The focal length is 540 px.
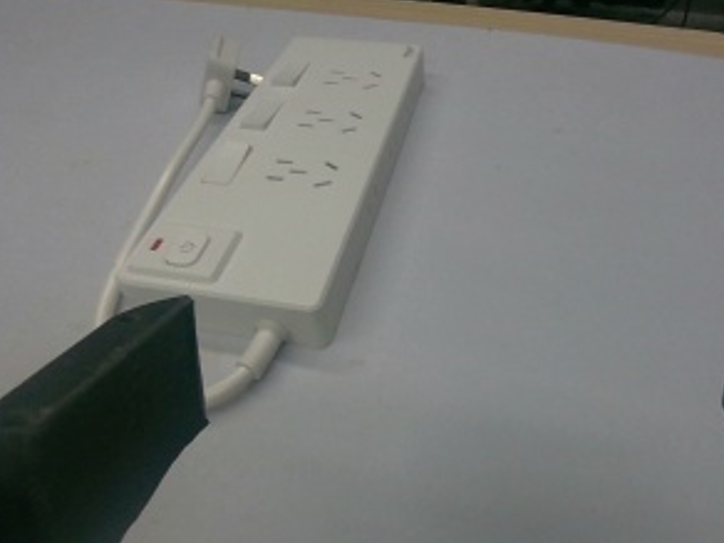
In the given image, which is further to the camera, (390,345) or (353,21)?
(353,21)

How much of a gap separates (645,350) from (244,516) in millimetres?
159

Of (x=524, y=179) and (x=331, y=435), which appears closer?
(x=331, y=435)

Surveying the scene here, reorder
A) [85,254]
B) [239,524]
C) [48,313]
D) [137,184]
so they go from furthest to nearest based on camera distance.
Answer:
[137,184], [85,254], [48,313], [239,524]

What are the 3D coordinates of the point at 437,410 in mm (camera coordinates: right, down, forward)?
(28, 51, 195)

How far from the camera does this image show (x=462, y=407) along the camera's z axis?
194 millimetres

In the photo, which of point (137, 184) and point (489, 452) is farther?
point (137, 184)

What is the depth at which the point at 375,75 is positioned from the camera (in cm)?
31.4

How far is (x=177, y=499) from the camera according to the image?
0.182m

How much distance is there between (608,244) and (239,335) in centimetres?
17.0

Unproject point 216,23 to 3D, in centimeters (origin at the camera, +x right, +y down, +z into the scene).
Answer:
(-11.3, -19.6, 43.8)

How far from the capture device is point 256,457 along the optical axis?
0.189 meters

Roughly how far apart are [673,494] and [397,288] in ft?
0.420

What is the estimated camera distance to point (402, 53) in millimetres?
331

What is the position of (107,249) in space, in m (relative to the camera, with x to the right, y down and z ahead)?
(-0.120, -0.011, 0.268)

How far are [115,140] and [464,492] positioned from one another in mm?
283

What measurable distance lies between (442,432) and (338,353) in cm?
5.2

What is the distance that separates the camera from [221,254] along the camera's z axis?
8.69 inches

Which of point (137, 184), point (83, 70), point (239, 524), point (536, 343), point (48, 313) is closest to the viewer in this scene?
point (239, 524)

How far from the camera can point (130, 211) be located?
0.937 ft

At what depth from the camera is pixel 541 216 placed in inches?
10.18

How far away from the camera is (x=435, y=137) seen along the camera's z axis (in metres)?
0.311

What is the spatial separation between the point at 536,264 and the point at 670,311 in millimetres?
59
